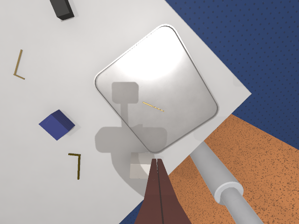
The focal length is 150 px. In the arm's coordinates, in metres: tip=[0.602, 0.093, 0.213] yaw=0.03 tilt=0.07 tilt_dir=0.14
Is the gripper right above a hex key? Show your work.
Hex key: at (79, 162)
Going straight down, the gripper lands at: (146, 106)
Offset right in the picture ≈ -0.174 m
Offset up in the picture ≈ -0.151 m
Picture right, in the arm's axes = (cos(yaw), sin(yaw)) = (cos(0.03), sin(0.03)) = (1.000, 0.030)
Picture up, in the arm's axes = (-sin(yaw), cos(yaw)) = (-0.030, 1.000)
Move = offset right × picture right + offset up × picture up = -0.174 × (1.000, 0.030) + (-0.151) × (-0.030, 1.000) = (-0.169, -0.156) m
New position = tip + move = (0.602, 0.093) + (-0.169, -0.156) = (0.433, -0.063) m
Length of the move = √((-0.169)² + (-0.156)²) = 0.230 m
Lined up (within 0.02 m)? 0.230 ≥ 0.02, so no
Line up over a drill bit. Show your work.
Drill bit: at (152, 106)
Going straight down, the gripper lands at: (146, 106)
Offset right in the picture ≈ 0.015 m
Offset up in the picture ≈ 0.003 m
Picture right, in the arm's axes = (cos(yaw), sin(yaw)) = (cos(0.03), sin(0.03)) = (1.000, 0.030)
Picture up, in the arm's axes = (-sin(yaw), cos(yaw)) = (-0.030, 1.000)
Move = offset right × picture right + offset up × picture up = 0.015 × (1.000, 0.030) + 0.003 × (-0.030, 1.000) = (0.015, 0.003) m
New position = tip + move = (0.602, 0.093) + (0.015, 0.003) = (0.617, 0.096) m
Length of the move = √(0.015² + 0.003²) = 0.015 m
Lined up to begin with (within 0.02 m)? 0.015 < 0.02, so yes
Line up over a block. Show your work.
Block: at (140, 165)
Going straight down, the gripper lands at: (146, 106)
Offset right in the picture ≈ -0.013 m
Offset up in the picture ≈ -0.132 m
Picture right, in the arm's axes = (cos(yaw), sin(yaw)) = (cos(0.03), sin(0.03)) = (1.000, 0.030)
Picture up, in the arm's axes = (-sin(yaw), cos(yaw)) = (-0.030, 1.000)
Move = offset right × picture right + offset up × picture up = -0.013 × (1.000, 0.030) + (-0.132) × (-0.030, 1.000) = (-0.009, -0.132) m
New position = tip + move = (0.602, 0.093) + (-0.009, -0.132) = (0.593, -0.039) m
Length of the move = √((-0.009)² + (-0.132)²) = 0.132 m
Lined up to begin with (within 0.02 m)? 0.132 ≥ 0.02, so no
